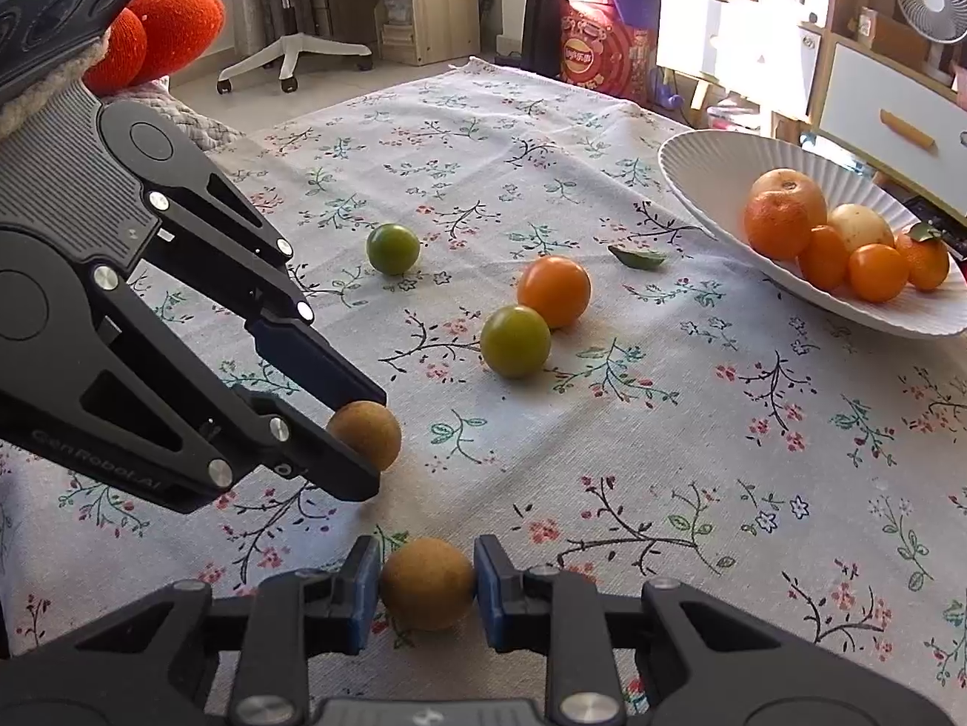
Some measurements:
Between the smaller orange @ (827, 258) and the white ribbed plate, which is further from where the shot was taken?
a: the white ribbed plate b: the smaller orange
a: the white ribbed plate
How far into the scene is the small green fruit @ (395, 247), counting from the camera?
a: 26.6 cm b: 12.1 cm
a: 26.6 cm
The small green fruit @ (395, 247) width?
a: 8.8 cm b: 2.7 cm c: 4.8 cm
b: 2.7 cm
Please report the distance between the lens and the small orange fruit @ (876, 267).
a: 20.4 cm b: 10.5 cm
a: 20.4 cm
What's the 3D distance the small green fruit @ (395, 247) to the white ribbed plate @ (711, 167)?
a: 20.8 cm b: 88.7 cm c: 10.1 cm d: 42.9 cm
a: 20.8 cm
